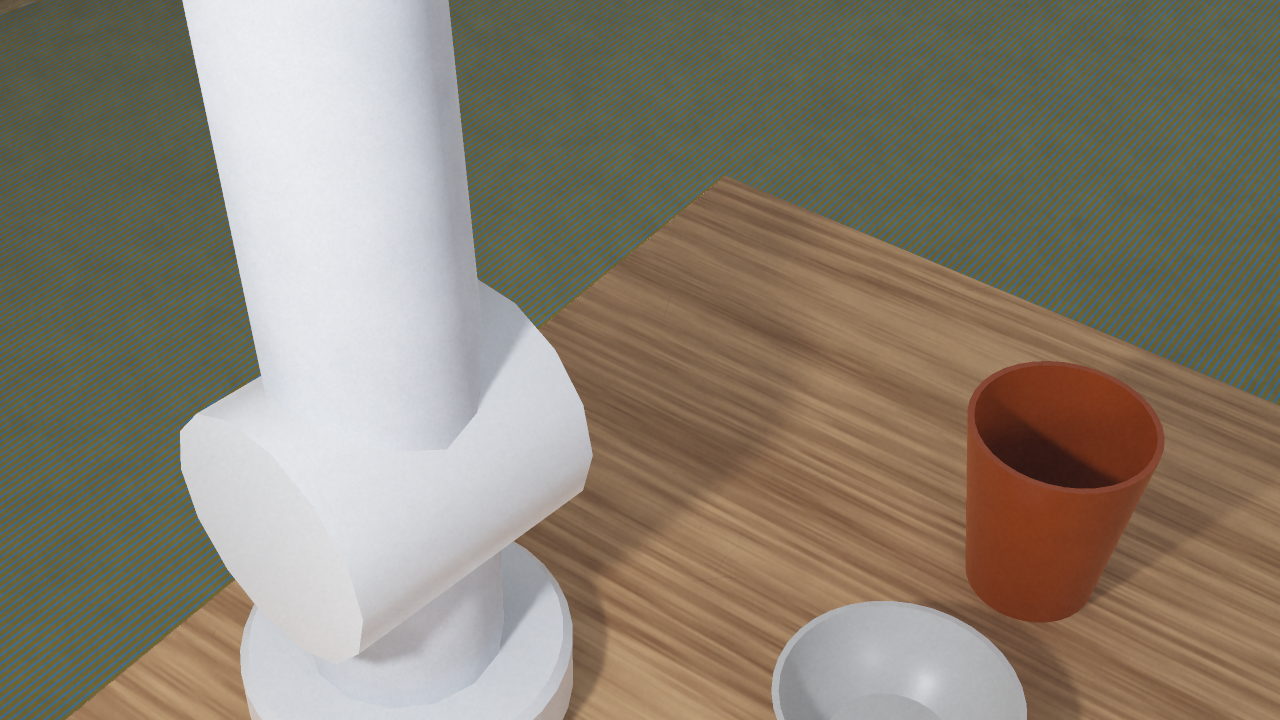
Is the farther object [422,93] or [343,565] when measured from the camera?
[343,565]

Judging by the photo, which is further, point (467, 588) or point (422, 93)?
point (467, 588)

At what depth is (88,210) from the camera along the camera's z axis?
2.533m

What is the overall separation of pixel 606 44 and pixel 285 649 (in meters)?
2.297

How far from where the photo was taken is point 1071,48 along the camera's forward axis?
2.936 m

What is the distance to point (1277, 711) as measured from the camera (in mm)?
749

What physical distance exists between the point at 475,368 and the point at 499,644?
15.5 centimetres

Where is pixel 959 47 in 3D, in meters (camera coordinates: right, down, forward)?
(0.547, -0.535, 2.932)

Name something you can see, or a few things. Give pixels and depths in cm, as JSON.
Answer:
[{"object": "cup", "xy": [1062, 443], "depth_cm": 79.5}]

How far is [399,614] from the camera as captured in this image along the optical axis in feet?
2.059

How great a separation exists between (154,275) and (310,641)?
186.8cm

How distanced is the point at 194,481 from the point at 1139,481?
0.386m

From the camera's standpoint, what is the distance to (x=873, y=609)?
0.744m

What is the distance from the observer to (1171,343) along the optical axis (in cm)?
234.3

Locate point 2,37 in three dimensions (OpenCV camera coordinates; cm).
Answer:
(-108.1, -54.7, 290.4)

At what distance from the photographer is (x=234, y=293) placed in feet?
7.845

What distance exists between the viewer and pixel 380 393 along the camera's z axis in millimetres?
592
